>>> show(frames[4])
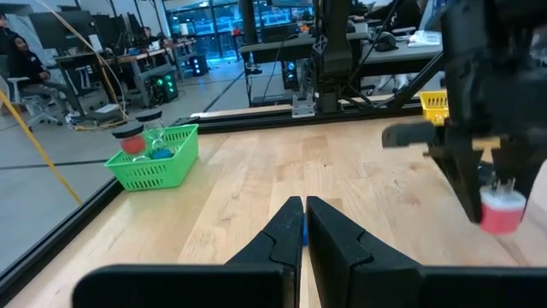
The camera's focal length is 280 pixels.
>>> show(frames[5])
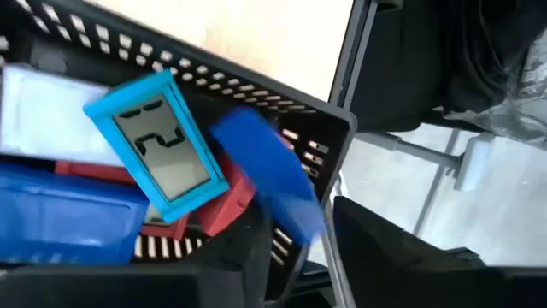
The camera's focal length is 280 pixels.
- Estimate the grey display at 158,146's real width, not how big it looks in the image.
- about 20 millimeters
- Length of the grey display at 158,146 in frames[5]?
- about 41 millimeters
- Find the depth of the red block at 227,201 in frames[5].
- about 131 millimeters
